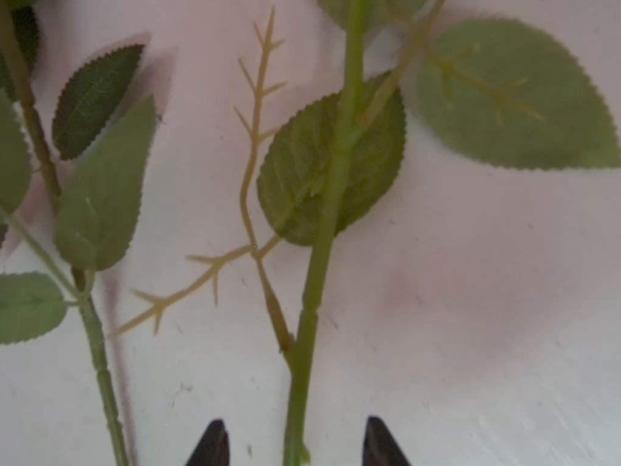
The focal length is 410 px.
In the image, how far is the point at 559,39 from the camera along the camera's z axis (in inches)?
4.09

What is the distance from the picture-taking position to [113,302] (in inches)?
5.84

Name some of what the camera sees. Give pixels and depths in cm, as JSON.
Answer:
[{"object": "green stem", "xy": [312, 300], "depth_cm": 12.3}, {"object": "pink-bud stem", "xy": [101, 350], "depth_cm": 14.4}]

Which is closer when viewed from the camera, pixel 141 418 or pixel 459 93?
pixel 459 93

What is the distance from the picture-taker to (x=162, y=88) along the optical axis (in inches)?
5.34

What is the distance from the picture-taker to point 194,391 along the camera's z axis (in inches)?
5.58

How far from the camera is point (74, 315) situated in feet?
0.505

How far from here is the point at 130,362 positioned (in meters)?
0.148

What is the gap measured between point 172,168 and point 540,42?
114 millimetres

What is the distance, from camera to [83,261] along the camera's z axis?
0.129 metres

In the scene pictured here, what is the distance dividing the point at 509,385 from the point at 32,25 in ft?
0.654

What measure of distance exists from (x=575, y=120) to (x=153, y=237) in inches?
5.12

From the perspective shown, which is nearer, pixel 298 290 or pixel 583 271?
pixel 583 271

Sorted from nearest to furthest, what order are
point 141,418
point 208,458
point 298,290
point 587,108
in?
point 208,458
point 587,108
point 298,290
point 141,418

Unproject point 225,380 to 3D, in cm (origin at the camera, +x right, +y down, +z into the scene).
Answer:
(-2.9, 4.6, 13.8)

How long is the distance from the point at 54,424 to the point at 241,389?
8.7cm

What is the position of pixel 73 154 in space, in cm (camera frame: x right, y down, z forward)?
(-8.6, -2.6, 14.0)

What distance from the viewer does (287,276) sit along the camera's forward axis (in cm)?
12.9
